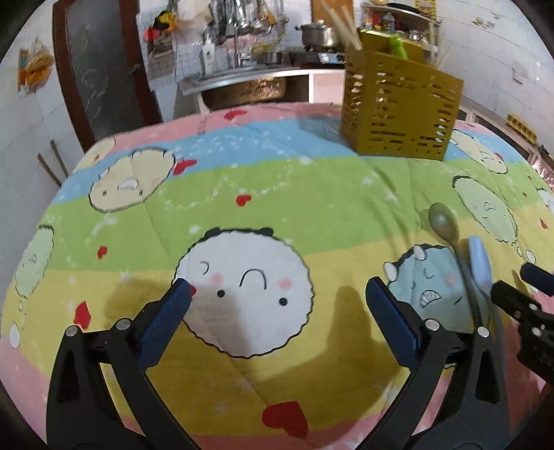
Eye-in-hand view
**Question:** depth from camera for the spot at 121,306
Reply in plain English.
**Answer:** About 0.116 metres from the camera.

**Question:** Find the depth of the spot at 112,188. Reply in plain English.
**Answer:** About 0.215 metres.

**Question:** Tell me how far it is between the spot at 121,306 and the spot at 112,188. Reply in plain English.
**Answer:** Around 0.174 metres, point to point.

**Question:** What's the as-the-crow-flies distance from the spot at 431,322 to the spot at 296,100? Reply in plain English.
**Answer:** Best guess: 1.248 metres.

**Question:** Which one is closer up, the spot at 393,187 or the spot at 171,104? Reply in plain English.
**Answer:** The spot at 393,187 is nearer.

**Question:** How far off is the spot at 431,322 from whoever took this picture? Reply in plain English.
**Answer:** Somewhere near 0.062 metres.

